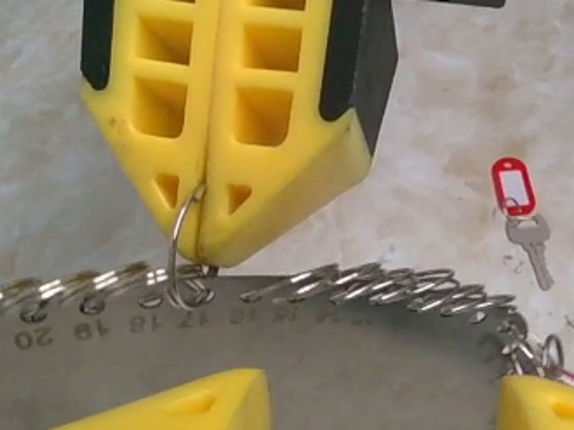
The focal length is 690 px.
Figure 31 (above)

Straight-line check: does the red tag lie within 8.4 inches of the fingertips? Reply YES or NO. NO
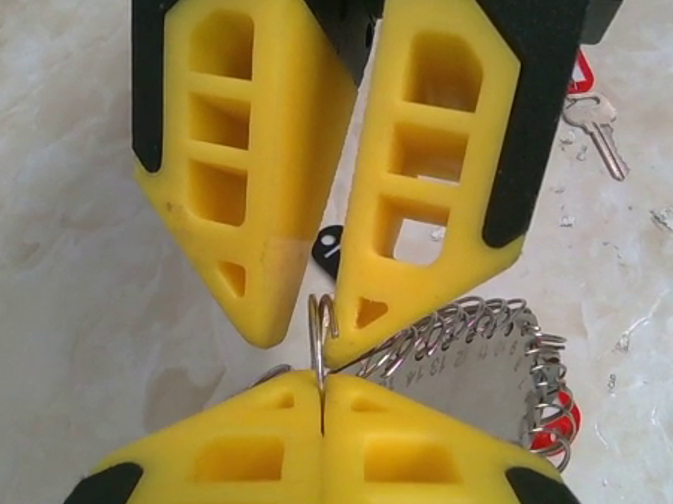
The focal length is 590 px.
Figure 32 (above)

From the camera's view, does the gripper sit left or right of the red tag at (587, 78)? left
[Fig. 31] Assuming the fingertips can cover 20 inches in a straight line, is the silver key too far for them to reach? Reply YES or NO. NO
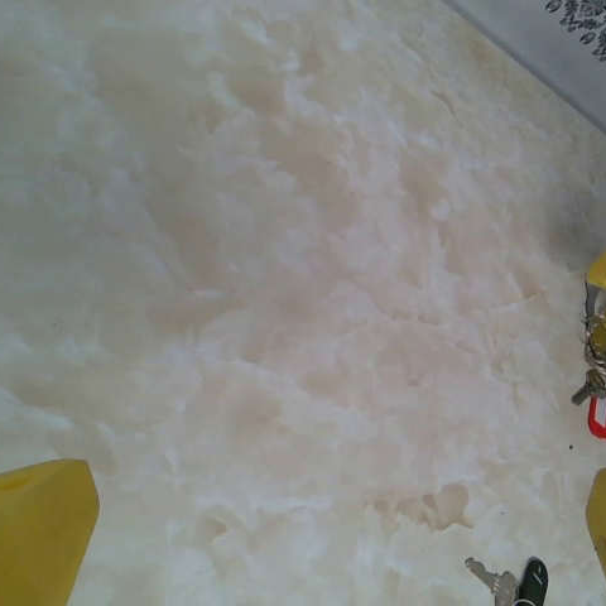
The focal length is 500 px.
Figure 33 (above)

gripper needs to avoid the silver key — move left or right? left
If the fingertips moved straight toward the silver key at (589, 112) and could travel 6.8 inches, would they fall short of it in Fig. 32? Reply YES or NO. YES
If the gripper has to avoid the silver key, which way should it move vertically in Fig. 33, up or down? up
